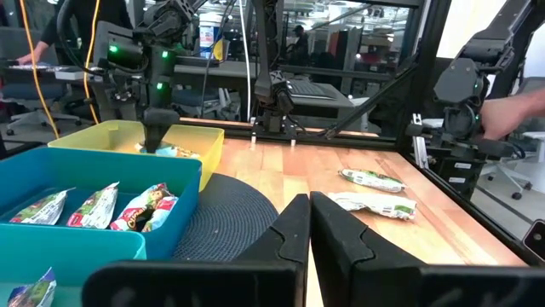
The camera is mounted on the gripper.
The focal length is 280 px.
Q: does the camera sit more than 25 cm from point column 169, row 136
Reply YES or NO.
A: YES.
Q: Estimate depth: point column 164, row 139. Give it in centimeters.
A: 61.4 cm.
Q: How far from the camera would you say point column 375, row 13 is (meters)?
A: 3.533 m.
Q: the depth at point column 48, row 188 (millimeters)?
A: 431 mm.
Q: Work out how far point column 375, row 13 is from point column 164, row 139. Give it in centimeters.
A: 376.8 cm.
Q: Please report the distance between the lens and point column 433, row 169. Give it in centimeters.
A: 78.4 cm.
